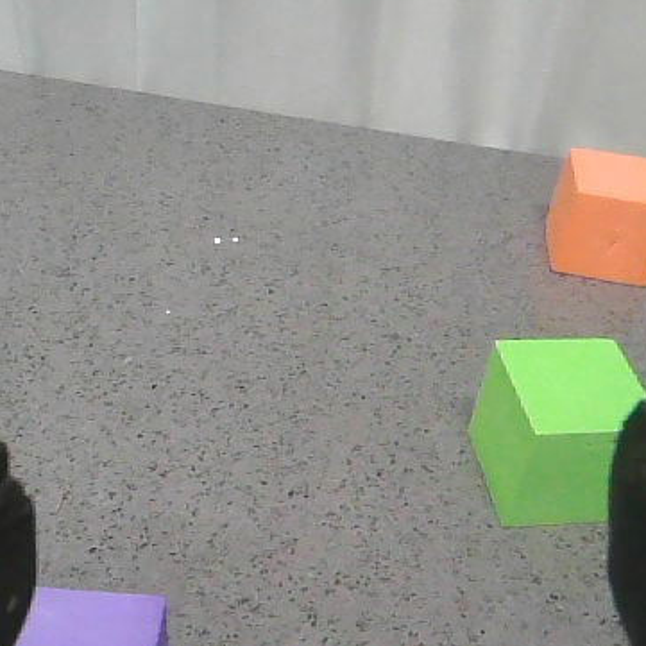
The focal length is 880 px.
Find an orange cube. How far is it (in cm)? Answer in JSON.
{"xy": [614, 213], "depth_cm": 53.3}
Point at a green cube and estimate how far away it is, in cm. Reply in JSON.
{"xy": [559, 398], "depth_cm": 38.4}
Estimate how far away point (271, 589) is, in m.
0.366
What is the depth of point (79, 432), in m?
0.420
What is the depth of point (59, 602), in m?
0.286
